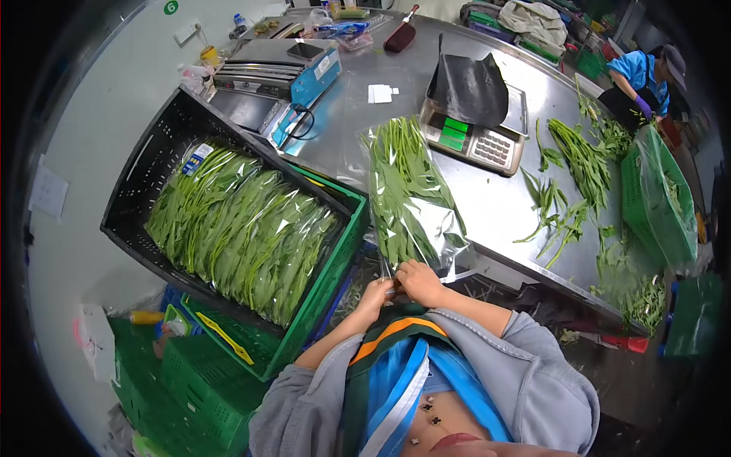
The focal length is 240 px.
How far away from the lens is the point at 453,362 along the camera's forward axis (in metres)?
0.25

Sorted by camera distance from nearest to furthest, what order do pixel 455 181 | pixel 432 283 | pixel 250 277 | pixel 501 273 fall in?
pixel 432 283 → pixel 250 277 → pixel 455 181 → pixel 501 273

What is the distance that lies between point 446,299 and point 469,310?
5.1cm

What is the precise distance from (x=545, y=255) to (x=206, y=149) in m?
1.03

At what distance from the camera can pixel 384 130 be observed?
26.66 inches

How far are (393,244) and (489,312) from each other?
0.26 metres

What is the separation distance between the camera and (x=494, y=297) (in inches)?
53.11

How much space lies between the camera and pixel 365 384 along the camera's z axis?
0.23 metres

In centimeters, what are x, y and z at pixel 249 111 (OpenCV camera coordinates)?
(-44.0, -38.9, 67.8)

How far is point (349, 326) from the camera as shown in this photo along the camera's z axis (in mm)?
413

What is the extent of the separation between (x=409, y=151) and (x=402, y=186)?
160mm

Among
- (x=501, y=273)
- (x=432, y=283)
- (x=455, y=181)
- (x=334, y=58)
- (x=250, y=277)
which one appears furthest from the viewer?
(x=501, y=273)

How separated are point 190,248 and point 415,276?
0.57 m

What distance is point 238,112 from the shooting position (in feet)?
2.25

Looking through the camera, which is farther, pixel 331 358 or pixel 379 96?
pixel 379 96

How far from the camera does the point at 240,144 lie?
0.54 meters

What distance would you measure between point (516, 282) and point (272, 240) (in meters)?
0.99

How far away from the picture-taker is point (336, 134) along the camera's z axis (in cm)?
76.8

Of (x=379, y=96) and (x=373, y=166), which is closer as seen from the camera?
(x=373, y=166)

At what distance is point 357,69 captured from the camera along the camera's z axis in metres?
0.85

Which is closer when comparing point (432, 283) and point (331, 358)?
point (331, 358)

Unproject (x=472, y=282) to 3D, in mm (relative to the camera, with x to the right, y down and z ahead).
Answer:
(621, 386, 1351)

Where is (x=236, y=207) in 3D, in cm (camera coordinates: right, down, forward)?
(-34.3, -3.4, 51.4)
